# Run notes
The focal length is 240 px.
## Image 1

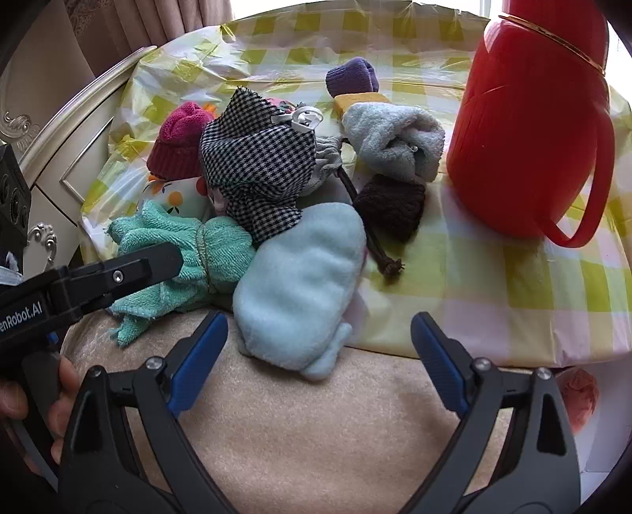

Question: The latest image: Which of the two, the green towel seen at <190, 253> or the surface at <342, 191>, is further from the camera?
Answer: The surface at <342, 191>.

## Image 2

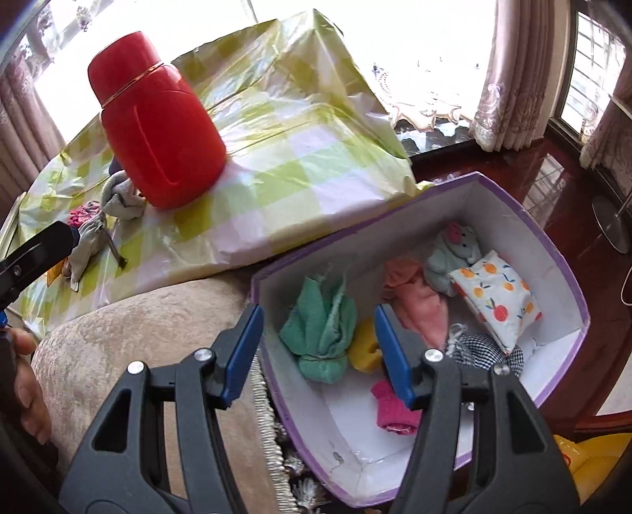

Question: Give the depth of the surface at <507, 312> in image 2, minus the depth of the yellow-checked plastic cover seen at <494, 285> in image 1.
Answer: 4.7 centimetres.

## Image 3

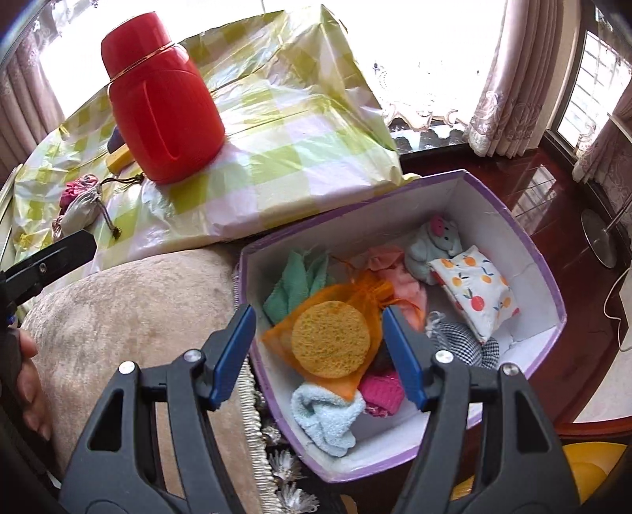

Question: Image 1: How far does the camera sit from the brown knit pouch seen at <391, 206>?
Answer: About 16.6 centimetres.

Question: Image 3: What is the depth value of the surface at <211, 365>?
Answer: About 7.1 centimetres.

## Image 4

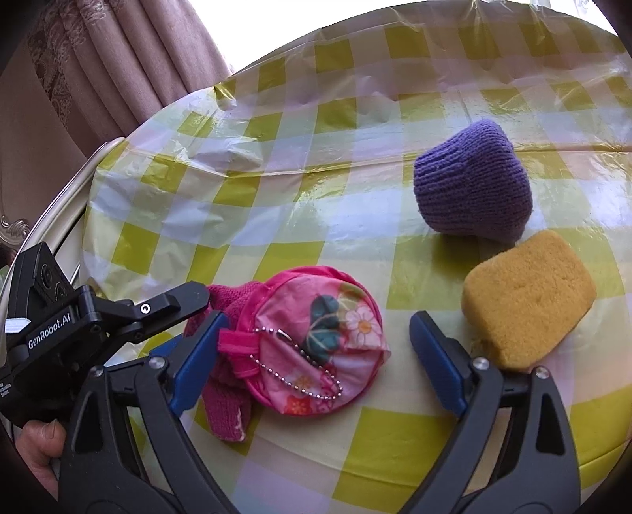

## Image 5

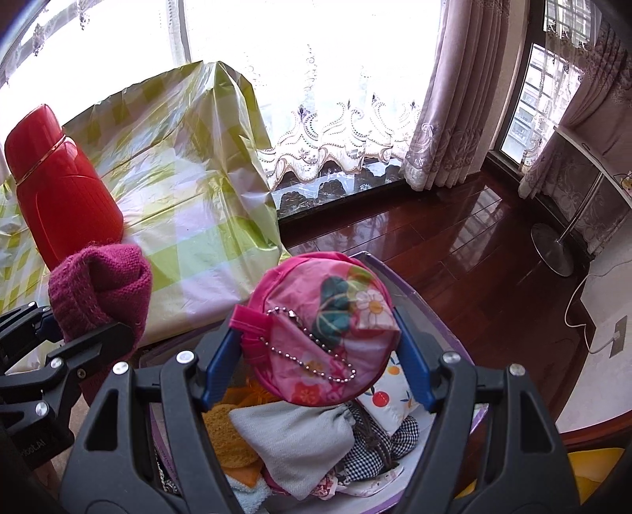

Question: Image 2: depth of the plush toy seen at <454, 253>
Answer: About 27.9 centimetres.

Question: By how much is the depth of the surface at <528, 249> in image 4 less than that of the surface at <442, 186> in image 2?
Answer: 16.5 centimetres.

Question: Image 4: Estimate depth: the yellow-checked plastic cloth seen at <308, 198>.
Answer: About 24.0 centimetres.

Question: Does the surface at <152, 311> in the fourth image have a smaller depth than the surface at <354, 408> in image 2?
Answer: Yes.

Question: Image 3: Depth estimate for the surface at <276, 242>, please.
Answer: About 24.7 centimetres.

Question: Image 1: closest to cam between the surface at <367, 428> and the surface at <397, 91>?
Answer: The surface at <367, 428>.

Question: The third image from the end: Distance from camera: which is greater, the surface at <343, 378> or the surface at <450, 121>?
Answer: The surface at <450, 121>.

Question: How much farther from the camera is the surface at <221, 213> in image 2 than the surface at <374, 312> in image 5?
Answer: 14.9 centimetres.

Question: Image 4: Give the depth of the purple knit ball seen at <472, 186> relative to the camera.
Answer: About 10.0 centimetres.

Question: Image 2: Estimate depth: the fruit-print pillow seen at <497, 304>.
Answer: About 20.3 centimetres.

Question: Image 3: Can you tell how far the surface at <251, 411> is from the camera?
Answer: About 13.7 centimetres.

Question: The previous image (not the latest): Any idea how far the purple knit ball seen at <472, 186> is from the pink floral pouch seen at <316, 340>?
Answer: About 10.4 centimetres.

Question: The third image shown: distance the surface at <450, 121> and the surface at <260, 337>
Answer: About 130.5 centimetres.

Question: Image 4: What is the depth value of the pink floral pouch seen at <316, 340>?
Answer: About 9.9 centimetres.

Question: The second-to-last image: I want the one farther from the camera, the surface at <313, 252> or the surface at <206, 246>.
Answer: The surface at <206, 246>.

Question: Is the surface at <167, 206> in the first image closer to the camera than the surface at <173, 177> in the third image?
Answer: Yes.

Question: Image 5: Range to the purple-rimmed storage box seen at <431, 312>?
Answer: About 23.2 centimetres.

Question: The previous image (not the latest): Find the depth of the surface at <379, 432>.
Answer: About 8.6 centimetres.

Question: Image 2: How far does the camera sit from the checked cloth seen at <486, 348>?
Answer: About 19.6 centimetres.

